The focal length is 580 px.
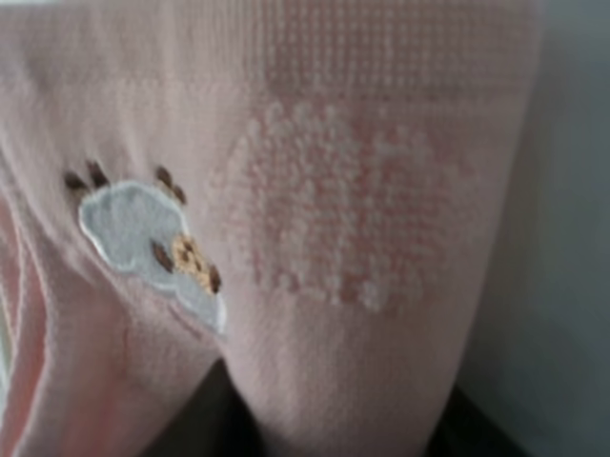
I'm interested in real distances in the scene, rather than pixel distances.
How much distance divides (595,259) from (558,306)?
0.035 feet

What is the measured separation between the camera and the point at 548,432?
0.113 meters

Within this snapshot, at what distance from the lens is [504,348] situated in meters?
0.114

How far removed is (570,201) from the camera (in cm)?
10.2

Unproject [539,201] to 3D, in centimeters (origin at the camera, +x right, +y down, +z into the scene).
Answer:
(4.1, -0.5, 10.4)

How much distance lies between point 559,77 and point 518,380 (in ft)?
0.188

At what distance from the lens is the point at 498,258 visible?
111 millimetres

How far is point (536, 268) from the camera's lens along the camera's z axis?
107 mm

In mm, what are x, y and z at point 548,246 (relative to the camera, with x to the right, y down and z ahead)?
(43, 3, 106)

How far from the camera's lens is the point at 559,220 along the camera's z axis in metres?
0.104

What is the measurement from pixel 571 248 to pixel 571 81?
29 mm

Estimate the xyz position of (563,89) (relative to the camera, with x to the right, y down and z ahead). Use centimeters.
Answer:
(4.3, -2.4, 9.8)

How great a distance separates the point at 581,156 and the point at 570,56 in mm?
17

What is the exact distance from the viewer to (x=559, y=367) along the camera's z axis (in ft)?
0.358

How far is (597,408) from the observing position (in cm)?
10.7

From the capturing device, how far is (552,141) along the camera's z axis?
101 millimetres
